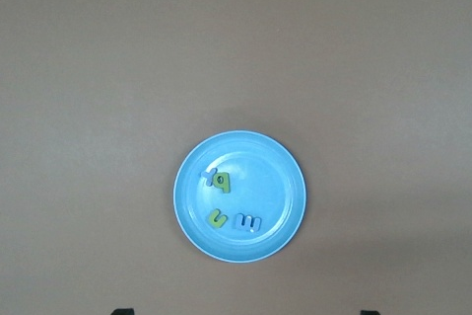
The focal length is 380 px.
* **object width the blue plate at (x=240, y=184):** 20 cm
